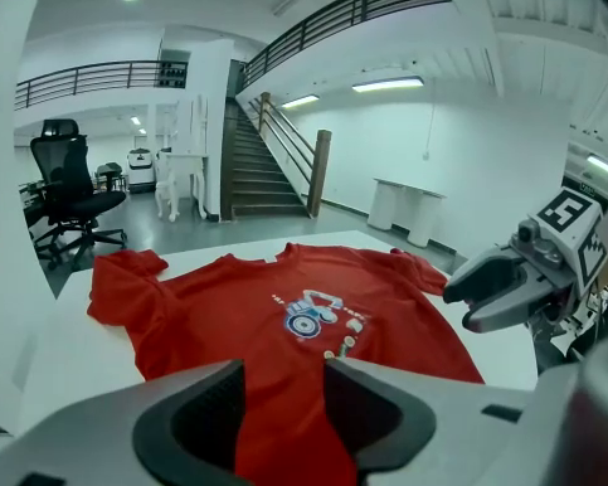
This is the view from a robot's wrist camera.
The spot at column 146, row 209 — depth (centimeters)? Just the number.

236.0

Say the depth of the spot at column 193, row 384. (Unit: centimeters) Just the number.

6.2

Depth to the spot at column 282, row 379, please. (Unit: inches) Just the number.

5.8

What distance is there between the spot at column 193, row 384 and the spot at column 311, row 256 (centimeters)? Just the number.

35.2

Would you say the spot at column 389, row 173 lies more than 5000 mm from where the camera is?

Nope

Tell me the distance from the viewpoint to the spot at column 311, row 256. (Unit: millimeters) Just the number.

406

